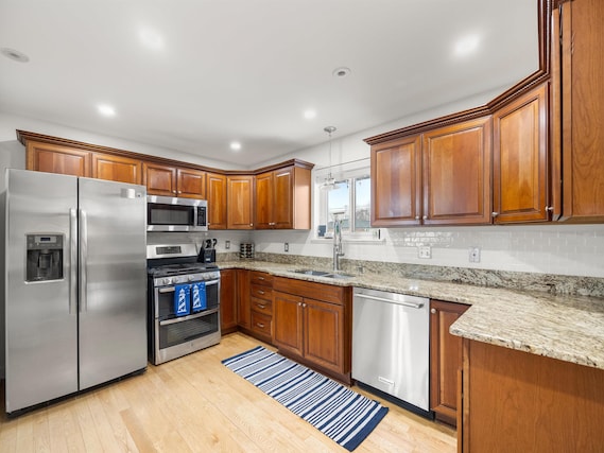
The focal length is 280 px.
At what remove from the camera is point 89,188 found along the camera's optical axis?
2.24 m

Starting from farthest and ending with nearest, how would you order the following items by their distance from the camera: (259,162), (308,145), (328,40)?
1. (259,162)
2. (308,145)
3. (328,40)

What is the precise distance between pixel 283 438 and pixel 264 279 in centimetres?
176

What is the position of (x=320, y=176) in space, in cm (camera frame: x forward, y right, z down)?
(372, 23, -67)

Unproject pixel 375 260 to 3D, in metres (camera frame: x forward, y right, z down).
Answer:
(3.07, 0.79, 0.37)

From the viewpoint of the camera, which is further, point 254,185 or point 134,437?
point 254,185

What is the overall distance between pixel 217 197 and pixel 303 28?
2685 millimetres

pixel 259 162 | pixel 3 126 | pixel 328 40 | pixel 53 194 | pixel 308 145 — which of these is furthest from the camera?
pixel 259 162

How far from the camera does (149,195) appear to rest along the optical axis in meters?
3.08

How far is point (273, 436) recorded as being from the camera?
5.99ft

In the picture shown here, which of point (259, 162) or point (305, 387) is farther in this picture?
point (259, 162)

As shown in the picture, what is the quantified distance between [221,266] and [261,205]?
1041mm

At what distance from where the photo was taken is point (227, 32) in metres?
1.62

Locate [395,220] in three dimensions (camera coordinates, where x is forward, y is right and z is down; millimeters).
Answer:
(2555, 836, -59)

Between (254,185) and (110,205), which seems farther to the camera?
(254,185)

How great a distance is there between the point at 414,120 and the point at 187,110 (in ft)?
7.40

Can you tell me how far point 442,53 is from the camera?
189cm

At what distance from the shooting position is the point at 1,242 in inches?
92.7

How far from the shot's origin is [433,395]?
1986 millimetres

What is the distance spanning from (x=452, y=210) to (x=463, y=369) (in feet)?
4.27

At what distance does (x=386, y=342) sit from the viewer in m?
2.20

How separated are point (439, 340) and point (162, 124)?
10.7ft

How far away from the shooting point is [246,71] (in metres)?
2.02
